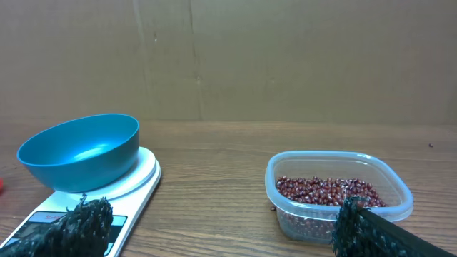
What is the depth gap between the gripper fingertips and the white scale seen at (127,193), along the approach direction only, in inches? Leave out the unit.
7.9

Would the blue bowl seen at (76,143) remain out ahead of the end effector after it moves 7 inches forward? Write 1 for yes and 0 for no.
1

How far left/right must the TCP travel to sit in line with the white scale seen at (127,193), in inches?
left: 5.9

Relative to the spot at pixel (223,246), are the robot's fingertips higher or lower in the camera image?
higher

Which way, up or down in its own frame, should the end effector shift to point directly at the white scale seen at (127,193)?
down

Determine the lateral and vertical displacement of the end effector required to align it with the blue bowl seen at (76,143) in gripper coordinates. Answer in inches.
left: 10.8, down: 5.1

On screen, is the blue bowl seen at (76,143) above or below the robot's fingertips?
above

